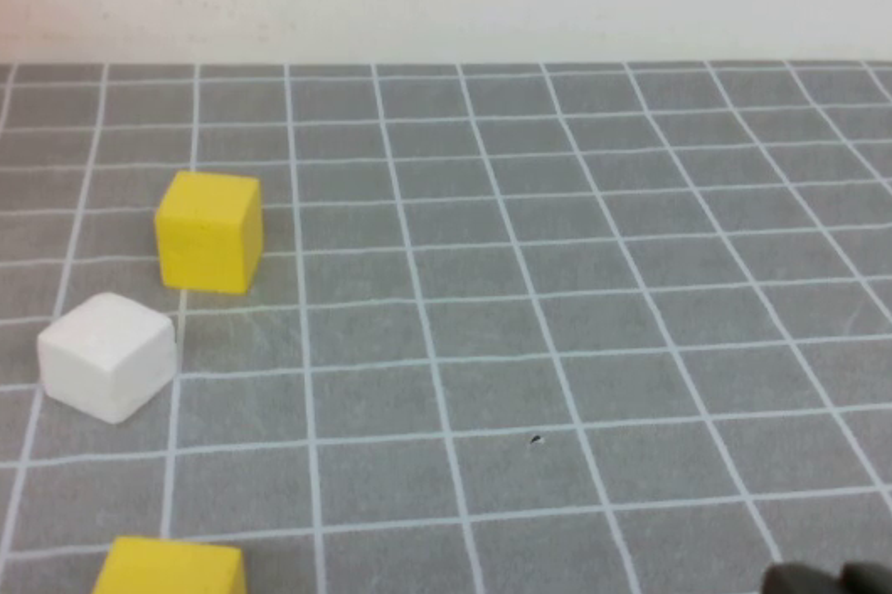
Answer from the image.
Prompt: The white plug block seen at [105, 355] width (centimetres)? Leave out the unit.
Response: 4.6

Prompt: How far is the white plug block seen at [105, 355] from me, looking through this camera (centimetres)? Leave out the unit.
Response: 35.8

